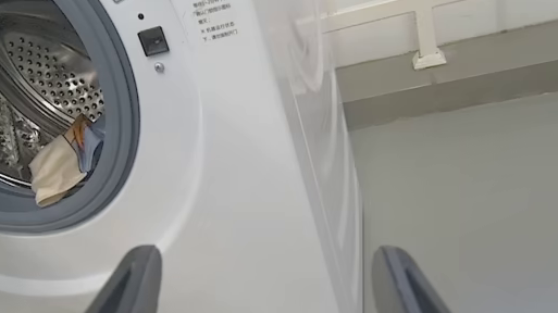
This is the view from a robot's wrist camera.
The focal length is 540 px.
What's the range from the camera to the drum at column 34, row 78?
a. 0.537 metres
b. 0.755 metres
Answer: b
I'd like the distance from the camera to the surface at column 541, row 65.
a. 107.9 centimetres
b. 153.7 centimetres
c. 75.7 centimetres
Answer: a
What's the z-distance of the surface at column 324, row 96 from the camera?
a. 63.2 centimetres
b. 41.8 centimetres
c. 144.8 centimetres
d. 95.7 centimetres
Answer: a
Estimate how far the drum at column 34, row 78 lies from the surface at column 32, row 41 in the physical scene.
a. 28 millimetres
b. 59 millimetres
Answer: b
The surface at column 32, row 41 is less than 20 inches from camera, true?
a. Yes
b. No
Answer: b
